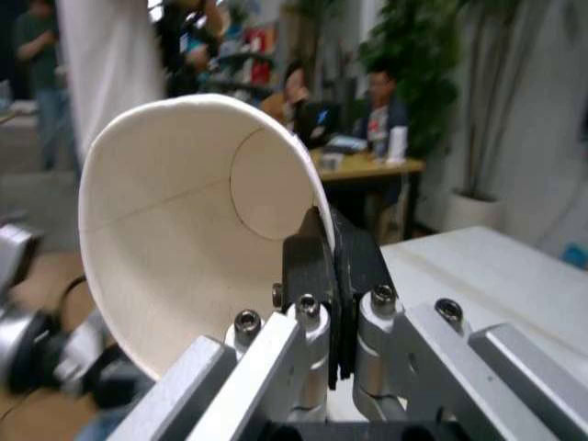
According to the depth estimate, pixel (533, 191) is 2.2m from the camera.
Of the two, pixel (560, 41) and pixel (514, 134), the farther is pixel (514, 134).
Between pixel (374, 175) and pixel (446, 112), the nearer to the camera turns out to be pixel (374, 175).
